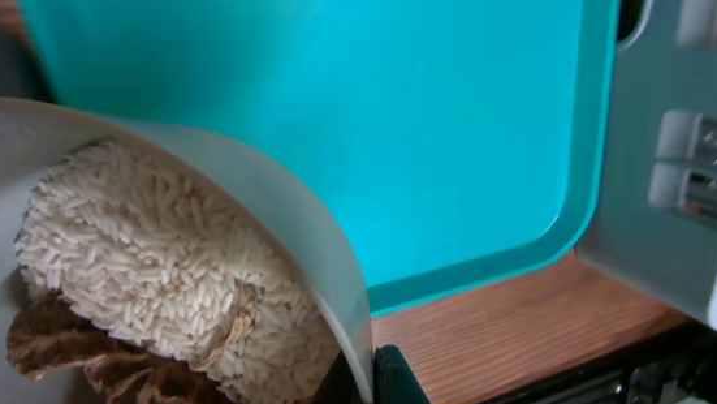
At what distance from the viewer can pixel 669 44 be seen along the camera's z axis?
229 mm

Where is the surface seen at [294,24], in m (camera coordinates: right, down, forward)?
(-0.032, -0.090, 0.217)

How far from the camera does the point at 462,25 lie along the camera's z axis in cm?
24.1

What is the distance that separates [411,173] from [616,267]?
168mm

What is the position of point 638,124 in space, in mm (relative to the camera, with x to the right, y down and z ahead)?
(173, -48, 256)

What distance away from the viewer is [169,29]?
0.202 m

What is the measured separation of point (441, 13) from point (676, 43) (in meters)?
0.129

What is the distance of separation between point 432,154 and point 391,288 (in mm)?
92

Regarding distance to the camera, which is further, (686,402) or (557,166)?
(686,402)

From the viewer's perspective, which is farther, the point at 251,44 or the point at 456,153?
the point at 456,153

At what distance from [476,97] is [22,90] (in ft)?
0.760

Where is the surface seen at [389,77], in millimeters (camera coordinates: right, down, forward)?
(18, -70, 239)

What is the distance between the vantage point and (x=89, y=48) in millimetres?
194

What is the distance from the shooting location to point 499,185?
0.284m

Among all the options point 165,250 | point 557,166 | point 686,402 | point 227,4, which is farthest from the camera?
point 686,402

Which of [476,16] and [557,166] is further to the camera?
[557,166]

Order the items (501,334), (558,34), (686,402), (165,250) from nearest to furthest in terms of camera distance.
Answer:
(165,250), (558,34), (501,334), (686,402)

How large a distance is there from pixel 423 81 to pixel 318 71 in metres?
0.062

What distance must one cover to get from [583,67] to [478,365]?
0.236m

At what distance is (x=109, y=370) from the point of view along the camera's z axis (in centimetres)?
11.1

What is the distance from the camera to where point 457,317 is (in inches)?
12.45

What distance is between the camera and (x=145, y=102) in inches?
8.23

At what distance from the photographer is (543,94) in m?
0.270
